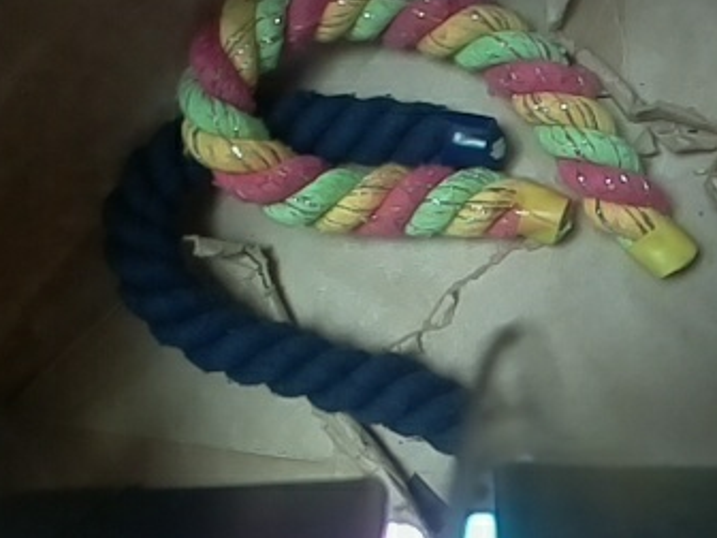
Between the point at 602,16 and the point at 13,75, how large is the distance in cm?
13.7

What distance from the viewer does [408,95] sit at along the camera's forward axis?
18.3 cm

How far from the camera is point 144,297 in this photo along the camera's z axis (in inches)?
7.02

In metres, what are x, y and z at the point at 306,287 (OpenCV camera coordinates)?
(-0.014, 0.005, 0.195)

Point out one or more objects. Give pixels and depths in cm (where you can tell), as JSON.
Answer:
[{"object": "navy rope", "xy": [246, 321]}, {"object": "keys", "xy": [498, 381], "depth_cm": 17.9}]

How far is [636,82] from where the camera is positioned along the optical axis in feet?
0.551

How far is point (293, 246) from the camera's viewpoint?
0.196m

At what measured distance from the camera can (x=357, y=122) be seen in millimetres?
177

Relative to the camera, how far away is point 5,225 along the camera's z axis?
17.9 cm

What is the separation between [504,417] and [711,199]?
0.075m

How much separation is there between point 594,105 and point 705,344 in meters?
0.064

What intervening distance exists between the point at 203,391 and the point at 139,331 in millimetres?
26

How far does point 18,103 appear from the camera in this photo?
0.527ft

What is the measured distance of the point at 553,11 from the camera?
0.172 m

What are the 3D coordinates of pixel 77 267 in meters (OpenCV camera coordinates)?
(-0.080, 0.000, 0.206)
